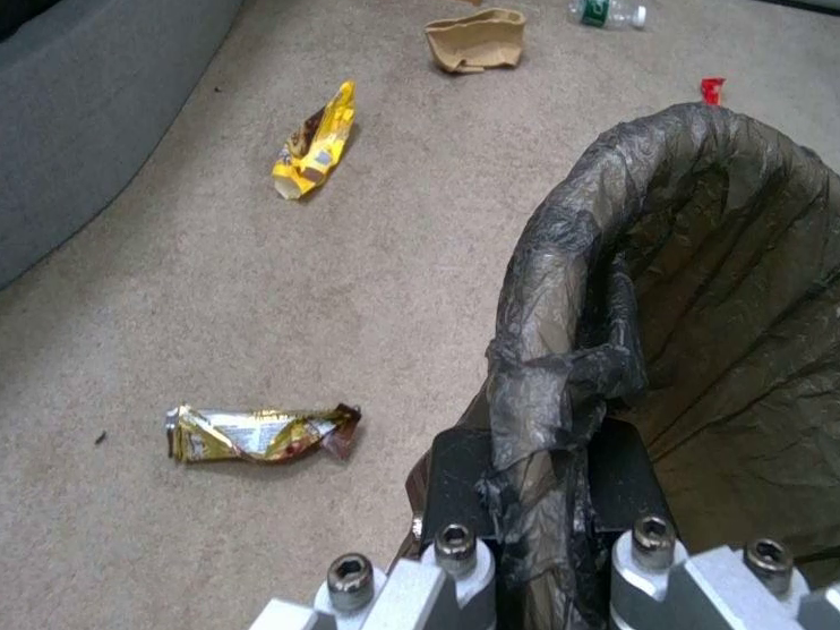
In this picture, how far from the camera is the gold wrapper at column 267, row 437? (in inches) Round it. 22 in
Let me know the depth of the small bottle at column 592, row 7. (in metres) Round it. 1.18 m
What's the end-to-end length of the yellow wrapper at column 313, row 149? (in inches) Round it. 6 in
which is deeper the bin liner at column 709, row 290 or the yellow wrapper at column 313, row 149 the yellow wrapper
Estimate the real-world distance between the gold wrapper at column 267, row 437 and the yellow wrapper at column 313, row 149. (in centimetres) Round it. 40 cm
